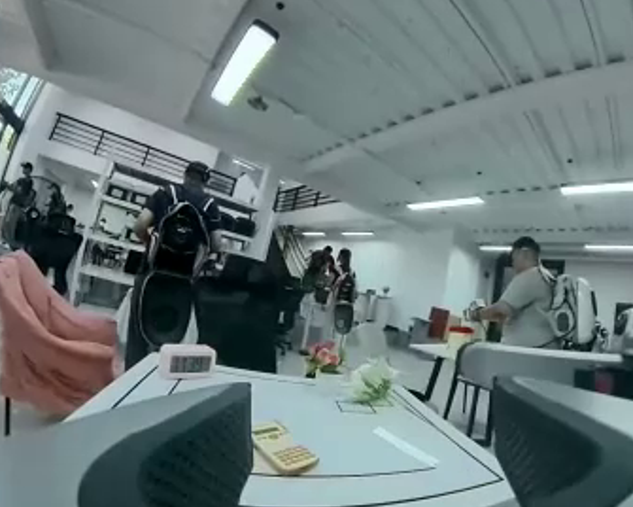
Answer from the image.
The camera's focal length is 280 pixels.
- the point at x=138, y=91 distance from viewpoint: 311 centimetres
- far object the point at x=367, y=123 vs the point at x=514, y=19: The point at x=367, y=123
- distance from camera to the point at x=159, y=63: 253 centimetres
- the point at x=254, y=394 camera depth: 69 centimetres
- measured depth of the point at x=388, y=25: 168 centimetres
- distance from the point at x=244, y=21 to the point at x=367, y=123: 167 centimetres
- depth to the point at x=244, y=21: 193 centimetres
